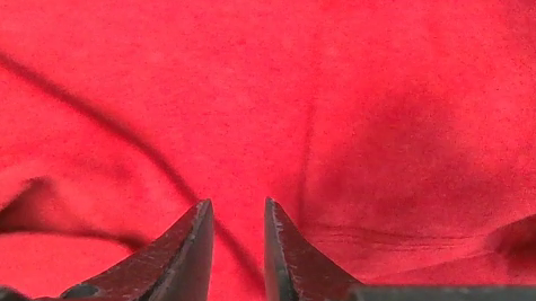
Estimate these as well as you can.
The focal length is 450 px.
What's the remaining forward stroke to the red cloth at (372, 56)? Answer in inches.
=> 1.9 inches
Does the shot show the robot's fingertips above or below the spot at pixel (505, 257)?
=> above
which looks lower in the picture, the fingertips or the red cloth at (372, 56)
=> the fingertips
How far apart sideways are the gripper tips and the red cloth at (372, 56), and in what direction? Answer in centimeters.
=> right 4.8 centimeters
